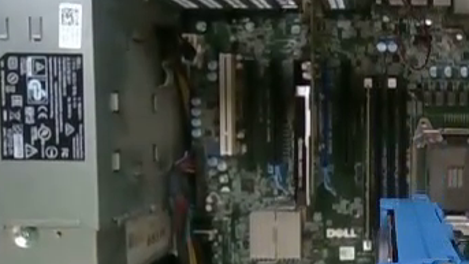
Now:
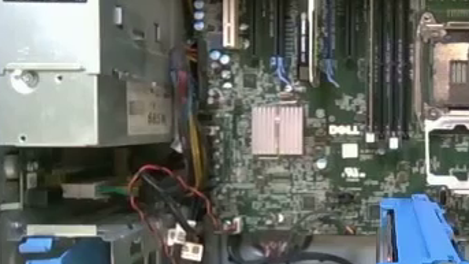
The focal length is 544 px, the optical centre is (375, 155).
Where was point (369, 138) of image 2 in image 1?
[366, 243]
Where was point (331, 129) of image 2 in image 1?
[329, 232]
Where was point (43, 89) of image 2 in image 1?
[42, 244]
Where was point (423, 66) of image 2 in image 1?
[419, 171]
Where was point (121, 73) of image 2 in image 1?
[119, 218]
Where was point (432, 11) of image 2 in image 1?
[429, 116]
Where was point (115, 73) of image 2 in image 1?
[114, 221]
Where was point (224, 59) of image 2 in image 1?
[222, 165]
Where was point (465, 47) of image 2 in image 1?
[461, 152]
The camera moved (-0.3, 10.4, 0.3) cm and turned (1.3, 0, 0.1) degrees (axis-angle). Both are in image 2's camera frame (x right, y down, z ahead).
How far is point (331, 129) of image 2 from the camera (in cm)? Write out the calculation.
Same point in image 1: (329, 232)
Lens distortion: small
Corrected for the turn = (329, 232) rotated by (-1.3, 0, -0.1) degrees = (329, 245)
Parallax in y = 245 - 129 = 116 px
Pixels from centre = 245 - 155 = 90 px
Depth = (focal length * move down - pixels from centre * move ahead) / parallax = (544 * 10.4 - 90 * 0.3) / 116 = (5657.6 - 27) / 116 = 5630.6 / 116 = 48.5 cm
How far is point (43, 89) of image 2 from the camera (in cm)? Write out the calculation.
Same point in image 1: (42, 244)
Lens distortion: too large to triangulate
Depth ~ 32.9 cm
